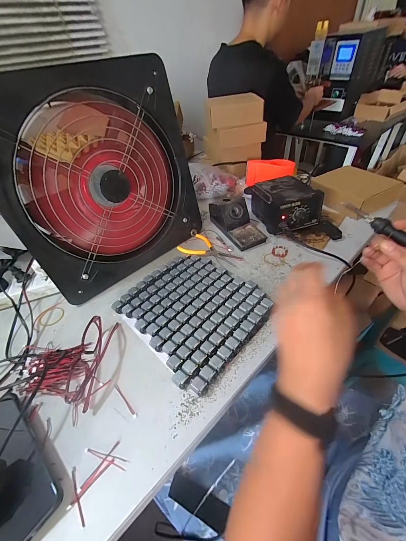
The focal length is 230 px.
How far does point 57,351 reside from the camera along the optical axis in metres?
0.385

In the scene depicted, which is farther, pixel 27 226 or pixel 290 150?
pixel 290 150

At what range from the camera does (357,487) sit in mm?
201

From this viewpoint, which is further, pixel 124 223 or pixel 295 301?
pixel 124 223

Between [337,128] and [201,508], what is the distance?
155.6cm

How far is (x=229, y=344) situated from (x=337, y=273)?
275mm

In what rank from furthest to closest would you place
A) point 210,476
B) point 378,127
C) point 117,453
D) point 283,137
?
point 283,137, point 378,127, point 210,476, point 117,453

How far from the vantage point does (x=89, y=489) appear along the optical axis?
0.265 meters

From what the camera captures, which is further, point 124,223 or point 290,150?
point 290,150

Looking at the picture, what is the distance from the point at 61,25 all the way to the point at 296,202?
1.085m

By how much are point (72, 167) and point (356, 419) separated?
620mm

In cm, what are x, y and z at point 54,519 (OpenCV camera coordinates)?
(-15.7, 26.3, 24.7)

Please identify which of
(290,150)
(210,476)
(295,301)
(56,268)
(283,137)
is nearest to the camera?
(295,301)

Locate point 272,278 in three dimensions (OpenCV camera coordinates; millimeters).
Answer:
(140, 16, 470)

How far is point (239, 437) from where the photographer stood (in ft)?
1.247

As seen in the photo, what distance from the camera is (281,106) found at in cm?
116.8

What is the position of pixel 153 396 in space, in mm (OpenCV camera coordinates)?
(-70, 179, 331)

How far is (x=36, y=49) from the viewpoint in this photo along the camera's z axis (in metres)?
0.833

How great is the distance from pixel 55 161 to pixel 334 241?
0.559 metres

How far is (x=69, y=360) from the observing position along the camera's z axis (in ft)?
1.216

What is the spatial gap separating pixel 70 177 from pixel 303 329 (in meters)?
0.401

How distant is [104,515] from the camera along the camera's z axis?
9.83 inches

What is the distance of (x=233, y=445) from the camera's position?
37.3 cm
